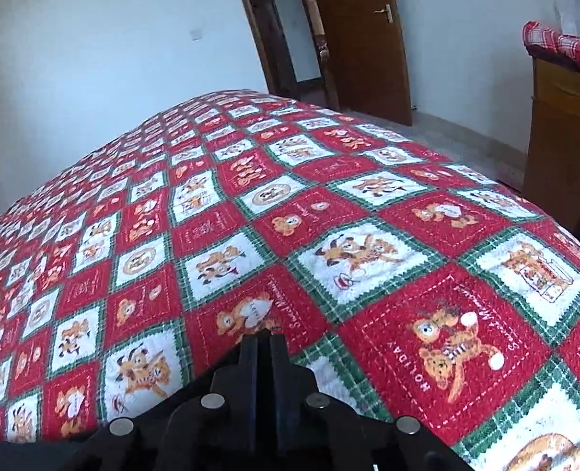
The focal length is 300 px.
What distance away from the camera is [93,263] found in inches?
14.56

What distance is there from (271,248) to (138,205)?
33.2cm

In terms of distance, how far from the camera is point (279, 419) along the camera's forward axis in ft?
0.220

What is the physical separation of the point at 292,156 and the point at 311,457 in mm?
453

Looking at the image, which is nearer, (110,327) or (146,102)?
(110,327)

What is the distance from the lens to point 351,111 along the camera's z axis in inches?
108.96

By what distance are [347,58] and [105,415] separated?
288.5cm

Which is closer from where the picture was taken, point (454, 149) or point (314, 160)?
point (314, 160)

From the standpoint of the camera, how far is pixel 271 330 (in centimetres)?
18.5

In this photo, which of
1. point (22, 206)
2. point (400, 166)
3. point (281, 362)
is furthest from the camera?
point (22, 206)

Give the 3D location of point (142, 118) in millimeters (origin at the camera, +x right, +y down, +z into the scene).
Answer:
(-1105, -939, 1940)

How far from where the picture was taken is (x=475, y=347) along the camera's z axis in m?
0.122

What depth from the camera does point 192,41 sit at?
182.2 centimetres

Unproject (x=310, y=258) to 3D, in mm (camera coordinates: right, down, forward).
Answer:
(16, 18, 231)

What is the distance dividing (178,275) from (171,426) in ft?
0.796

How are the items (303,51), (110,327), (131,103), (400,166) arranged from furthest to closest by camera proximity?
1. (303,51)
2. (131,103)
3. (400,166)
4. (110,327)

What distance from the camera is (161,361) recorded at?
0.195 meters

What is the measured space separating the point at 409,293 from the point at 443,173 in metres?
0.247

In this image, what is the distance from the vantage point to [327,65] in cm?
376.7

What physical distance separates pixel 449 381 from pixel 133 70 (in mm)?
2413

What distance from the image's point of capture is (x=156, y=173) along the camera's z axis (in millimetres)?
557

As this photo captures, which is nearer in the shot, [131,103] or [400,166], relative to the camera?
[400,166]

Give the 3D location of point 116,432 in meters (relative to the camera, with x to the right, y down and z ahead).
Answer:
(-0.043, 0.049, 0.052)
